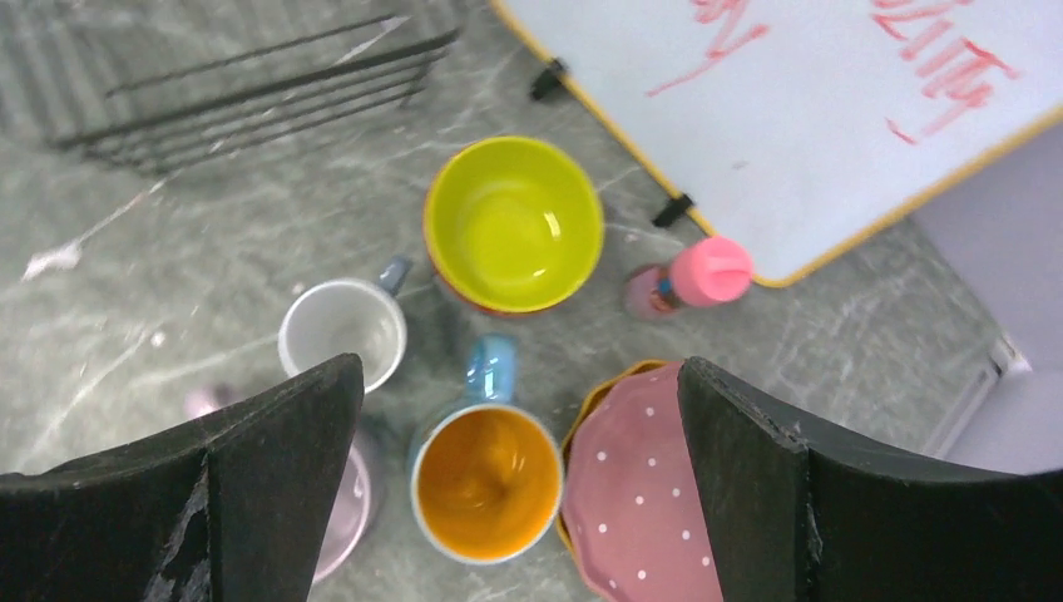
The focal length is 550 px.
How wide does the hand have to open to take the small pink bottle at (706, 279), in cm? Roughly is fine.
4 centimeters.

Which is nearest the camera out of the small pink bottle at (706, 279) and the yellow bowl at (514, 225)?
The small pink bottle.

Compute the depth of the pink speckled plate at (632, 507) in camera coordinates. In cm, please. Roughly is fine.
41 centimeters.

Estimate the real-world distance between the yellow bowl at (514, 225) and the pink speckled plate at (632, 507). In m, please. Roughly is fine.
0.23 meters.

